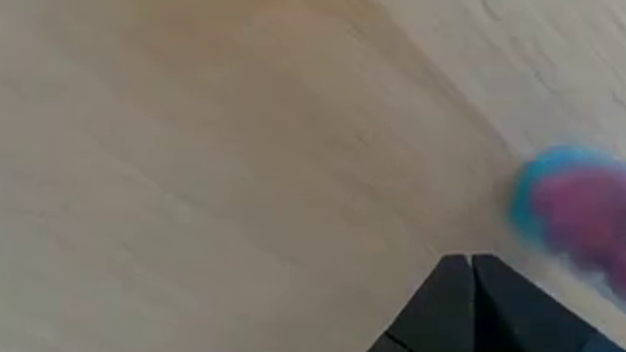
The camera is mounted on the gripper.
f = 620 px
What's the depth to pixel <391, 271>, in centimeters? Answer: about 12.1 centimeters
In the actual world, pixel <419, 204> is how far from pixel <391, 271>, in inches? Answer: about 0.6 inches
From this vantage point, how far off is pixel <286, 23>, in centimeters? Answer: about 11.0 centimeters
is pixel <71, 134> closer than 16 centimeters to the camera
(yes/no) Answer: yes
